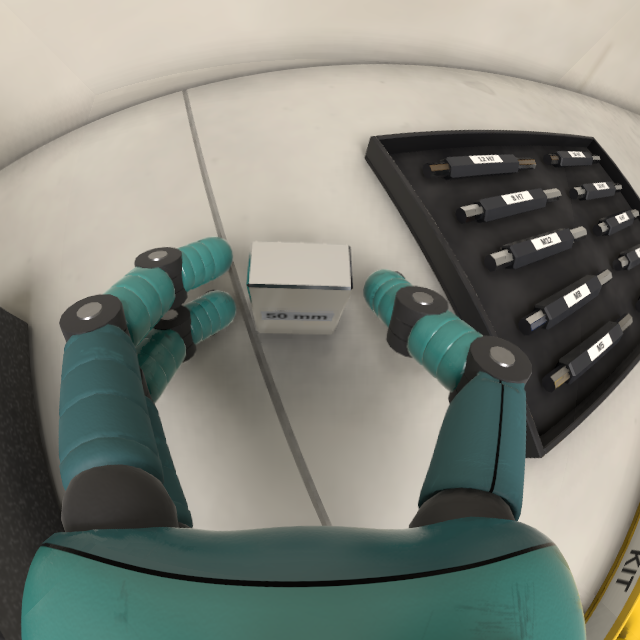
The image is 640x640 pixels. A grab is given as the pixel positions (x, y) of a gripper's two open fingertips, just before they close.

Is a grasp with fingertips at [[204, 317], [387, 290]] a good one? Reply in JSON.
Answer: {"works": true}

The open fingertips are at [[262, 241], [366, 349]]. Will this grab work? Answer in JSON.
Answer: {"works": true}

